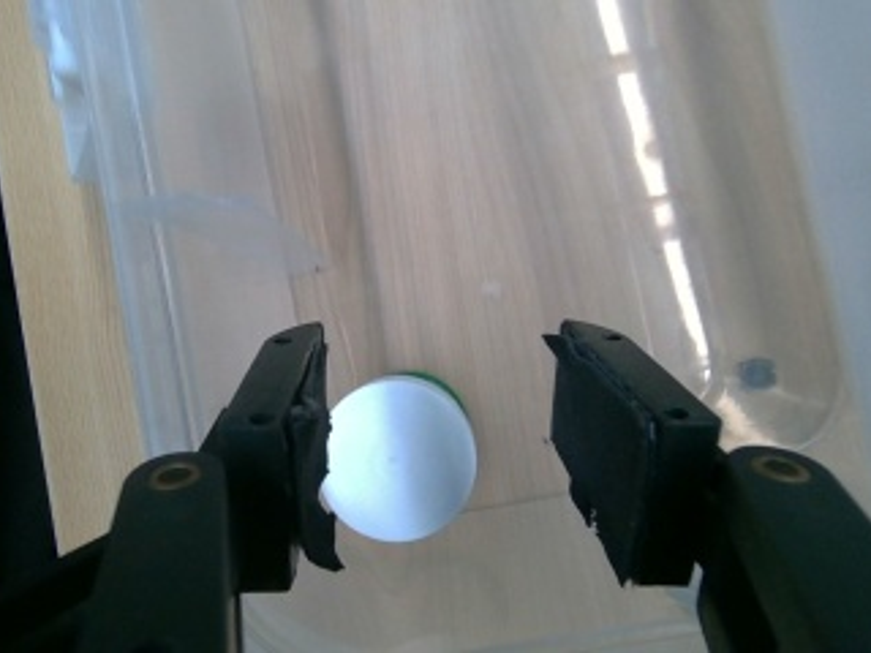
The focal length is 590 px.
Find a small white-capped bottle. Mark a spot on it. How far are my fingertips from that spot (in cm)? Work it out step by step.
Where the fingertips would meet: at (440, 361), depth ~ 11.2 cm
Small white-capped bottle: at (401, 458), depth ~ 14.4 cm
Ahead = object depth - fingertip depth = 14.4 - 11.2 = 3.2 cm
Right of the fingertips ~ -0.7 cm
Down from the fingertips ~ 2.6 cm
Total distance = sqrt(ahead**2 + right**2 + down**2) = sqrt(3.2**2 + (-0.7)**2 + 2.6**2) = 4.2 cm
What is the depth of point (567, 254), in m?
0.199
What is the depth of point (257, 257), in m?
0.208
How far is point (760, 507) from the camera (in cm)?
6.1
